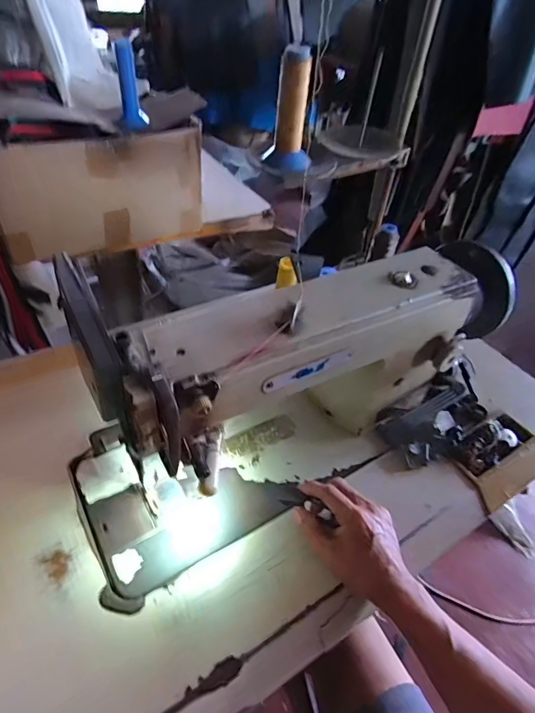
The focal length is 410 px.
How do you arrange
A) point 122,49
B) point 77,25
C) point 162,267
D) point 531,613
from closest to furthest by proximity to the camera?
point 122,49 < point 77,25 < point 531,613 < point 162,267

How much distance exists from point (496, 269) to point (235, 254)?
1.23 m

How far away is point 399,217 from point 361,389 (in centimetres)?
55.7

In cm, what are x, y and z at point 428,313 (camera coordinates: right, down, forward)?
(18.0, -4.9, 45.9)

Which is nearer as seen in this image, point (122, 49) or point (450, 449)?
point (450, 449)

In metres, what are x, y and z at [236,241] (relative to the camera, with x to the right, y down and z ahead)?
(-0.120, -0.450, 1.606)

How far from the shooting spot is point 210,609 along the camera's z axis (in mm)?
394

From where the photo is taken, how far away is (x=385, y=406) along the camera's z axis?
1.803 ft

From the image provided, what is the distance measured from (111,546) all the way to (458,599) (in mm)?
1128

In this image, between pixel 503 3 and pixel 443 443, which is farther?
pixel 503 3

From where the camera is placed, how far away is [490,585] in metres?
1.20

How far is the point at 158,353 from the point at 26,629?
27.9cm

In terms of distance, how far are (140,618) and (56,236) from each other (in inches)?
25.16

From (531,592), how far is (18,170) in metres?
1.64

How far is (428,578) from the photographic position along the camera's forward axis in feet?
3.89

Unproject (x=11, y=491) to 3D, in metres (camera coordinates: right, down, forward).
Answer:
(-0.280, 0.148, 0.449)

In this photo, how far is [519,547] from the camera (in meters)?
1.30

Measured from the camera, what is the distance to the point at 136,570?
41.6 centimetres

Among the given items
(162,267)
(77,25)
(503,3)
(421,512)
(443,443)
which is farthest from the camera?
(162,267)

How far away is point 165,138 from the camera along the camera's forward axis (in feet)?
2.39

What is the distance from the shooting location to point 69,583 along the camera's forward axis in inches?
15.72

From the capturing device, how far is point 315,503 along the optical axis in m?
0.46

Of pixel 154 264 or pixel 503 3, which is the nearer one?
pixel 503 3
